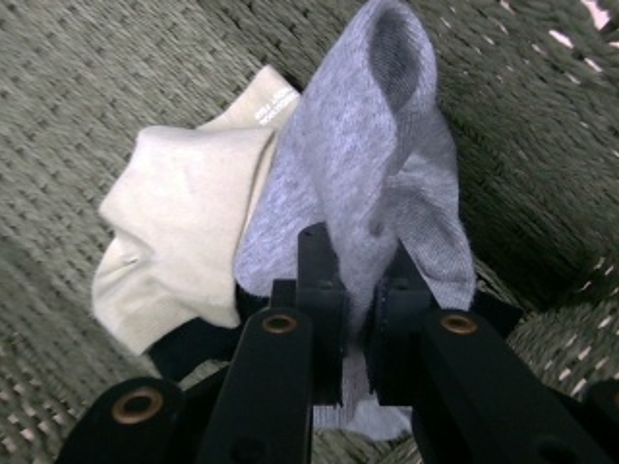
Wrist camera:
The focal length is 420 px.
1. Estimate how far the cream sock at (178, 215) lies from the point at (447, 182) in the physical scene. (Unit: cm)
12.2cm.
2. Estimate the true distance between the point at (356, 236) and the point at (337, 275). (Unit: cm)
0.9cm.
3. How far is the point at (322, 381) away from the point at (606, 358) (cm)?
11.4cm.
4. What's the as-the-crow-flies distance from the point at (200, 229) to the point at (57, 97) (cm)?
12.5cm.
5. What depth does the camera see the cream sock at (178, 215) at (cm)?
19.0cm.
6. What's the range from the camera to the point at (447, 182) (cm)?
11.5cm.
